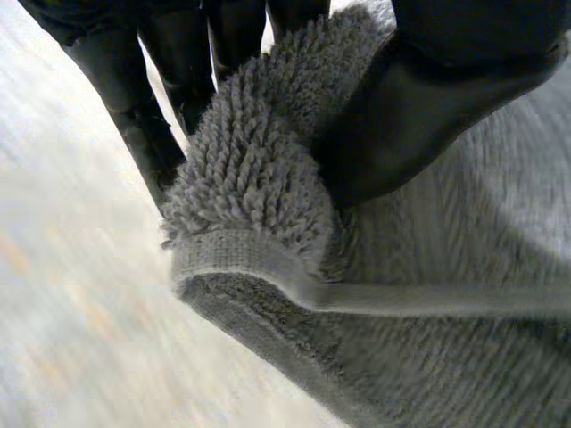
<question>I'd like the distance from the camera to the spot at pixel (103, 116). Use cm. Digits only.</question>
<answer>59.5</answer>
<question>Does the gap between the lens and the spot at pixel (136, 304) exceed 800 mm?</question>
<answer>no</answer>
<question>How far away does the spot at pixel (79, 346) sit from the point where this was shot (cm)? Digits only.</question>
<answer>52.1</answer>
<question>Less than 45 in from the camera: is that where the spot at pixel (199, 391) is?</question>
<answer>yes</answer>
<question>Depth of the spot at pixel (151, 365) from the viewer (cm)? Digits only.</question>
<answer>53.3</answer>
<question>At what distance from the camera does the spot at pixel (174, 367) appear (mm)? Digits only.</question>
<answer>537</answer>
